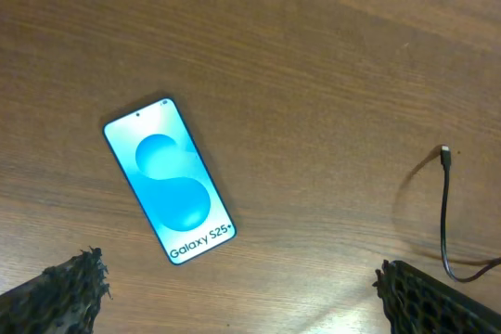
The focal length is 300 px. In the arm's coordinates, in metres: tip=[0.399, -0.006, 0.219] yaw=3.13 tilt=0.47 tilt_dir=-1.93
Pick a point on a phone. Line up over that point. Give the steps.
Phone: at (148, 137)
Going straight down, the gripper lands at: (209, 195)
Error right in the image: about -0.062 m
Error up in the image: about 0.058 m
Image right, in the arm's axes = (cos(yaw), sin(yaw)) = (cos(3.13), sin(3.13)) = (-1.000, 0.012)
Image up, in the arm's axes = (-sin(yaw), cos(yaw)) = (-0.012, -1.000)
Move = error right * image right + error up * image up = -0.062 * (-1.000, 0.012) + 0.058 * (-0.012, -1.000) = (0.061, -0.059) m
Goal = tip + move = (0.399, -0.006) + (0.061, -0.059) = (0.460, -0.065) m
Distance to move = sqrt(0.061^2 + (-0.059)^2) = 0.085 m
Lined up already (within 0.02 m)? 0.085 >= 0.02, so no
